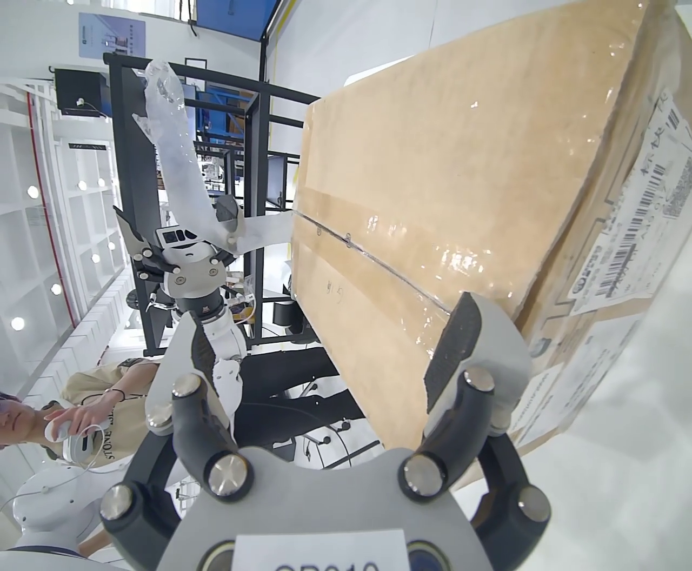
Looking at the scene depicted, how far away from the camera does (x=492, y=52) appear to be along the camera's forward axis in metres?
0.097

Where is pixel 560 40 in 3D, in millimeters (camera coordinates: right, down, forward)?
(71, -79, 75)

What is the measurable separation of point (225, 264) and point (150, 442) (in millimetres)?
288

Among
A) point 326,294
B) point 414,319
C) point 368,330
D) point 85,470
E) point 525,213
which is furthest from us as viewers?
point 85,470

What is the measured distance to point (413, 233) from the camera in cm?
14.3

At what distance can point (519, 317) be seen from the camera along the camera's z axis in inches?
3.86

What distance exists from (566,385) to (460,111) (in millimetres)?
161

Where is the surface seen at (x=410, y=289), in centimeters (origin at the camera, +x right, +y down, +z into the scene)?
(3.8, 0.4, 14.7)

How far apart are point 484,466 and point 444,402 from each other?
23 millimetres

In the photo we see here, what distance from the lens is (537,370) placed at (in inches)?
4.56

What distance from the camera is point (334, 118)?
9.00 inches

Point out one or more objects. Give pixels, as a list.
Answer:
- shipping label (633,244)

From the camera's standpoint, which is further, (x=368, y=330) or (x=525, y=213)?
(x=368, y=330)

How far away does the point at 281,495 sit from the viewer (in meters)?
0.053

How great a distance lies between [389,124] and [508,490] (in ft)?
0.579

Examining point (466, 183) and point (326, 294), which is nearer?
point (466, 183)

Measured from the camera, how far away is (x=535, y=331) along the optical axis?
0.098 meters

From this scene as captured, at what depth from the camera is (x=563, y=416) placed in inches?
6.98
